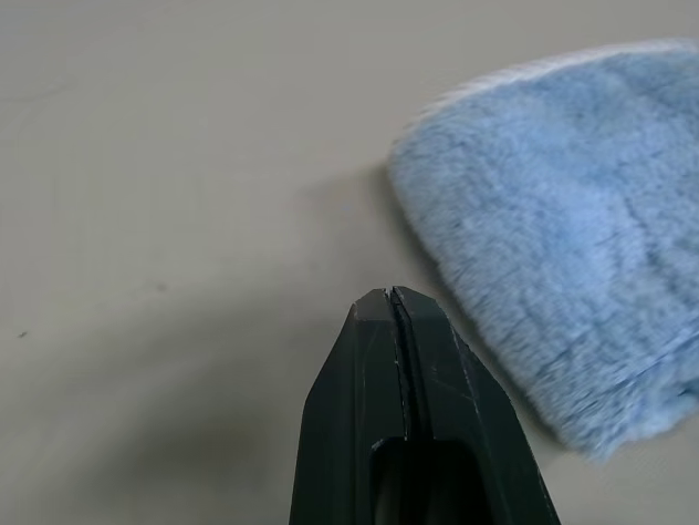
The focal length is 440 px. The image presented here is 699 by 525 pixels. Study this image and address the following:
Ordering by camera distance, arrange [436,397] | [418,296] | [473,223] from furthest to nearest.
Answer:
[473,223]
[418,296]
[436,397]

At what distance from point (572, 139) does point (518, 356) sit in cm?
7.2

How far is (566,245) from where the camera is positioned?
4.48 inches

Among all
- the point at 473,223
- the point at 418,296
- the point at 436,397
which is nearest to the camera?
the point at 436,397

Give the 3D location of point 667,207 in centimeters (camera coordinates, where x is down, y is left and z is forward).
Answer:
(-1.5, -8.9, 12.1)

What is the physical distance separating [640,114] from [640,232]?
4.7 cm

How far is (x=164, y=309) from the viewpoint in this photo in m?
0.130

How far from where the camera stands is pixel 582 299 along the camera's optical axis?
0.350 feet

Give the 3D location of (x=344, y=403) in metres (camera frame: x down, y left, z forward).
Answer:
(0.020, 0.001, 0.062)

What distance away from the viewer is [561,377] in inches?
3.93

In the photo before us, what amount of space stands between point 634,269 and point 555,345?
0.032m

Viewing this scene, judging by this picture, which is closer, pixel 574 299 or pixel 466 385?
pixel 466 385

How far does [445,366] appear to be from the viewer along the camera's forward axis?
6.7cm

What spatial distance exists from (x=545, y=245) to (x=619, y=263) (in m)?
0.020

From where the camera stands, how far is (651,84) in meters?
0.144

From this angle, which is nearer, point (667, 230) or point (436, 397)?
point (436, 397)

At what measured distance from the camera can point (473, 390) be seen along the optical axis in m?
0.064

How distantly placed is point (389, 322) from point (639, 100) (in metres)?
0.126

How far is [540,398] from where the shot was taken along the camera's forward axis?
3.95 inches

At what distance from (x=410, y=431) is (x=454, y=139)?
9.4 cm

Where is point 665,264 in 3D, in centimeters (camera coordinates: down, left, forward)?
(0.0, -8.2, 11.2)

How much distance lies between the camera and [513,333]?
0.348 feet

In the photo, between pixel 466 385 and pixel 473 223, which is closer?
pixel 466 385
